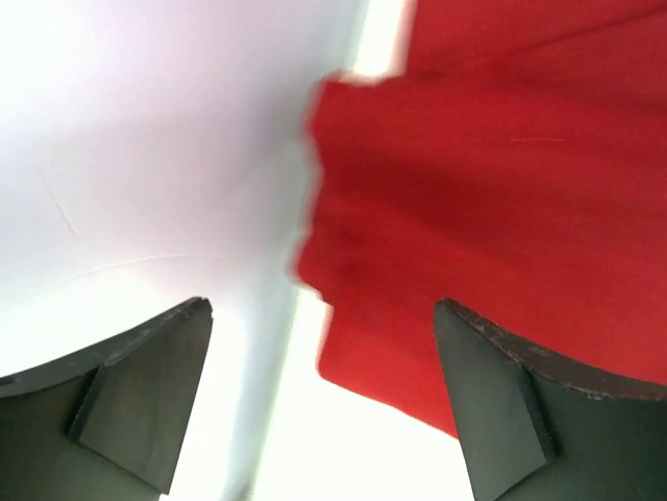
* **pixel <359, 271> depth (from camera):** 10 inches
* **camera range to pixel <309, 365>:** 12 inches
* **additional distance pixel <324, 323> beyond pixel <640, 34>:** 4 inches
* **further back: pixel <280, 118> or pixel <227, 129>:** pixel <280, 118>
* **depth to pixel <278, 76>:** 8 inches
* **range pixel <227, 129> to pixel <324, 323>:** 5 inches
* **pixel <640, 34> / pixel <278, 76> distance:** 6 inches
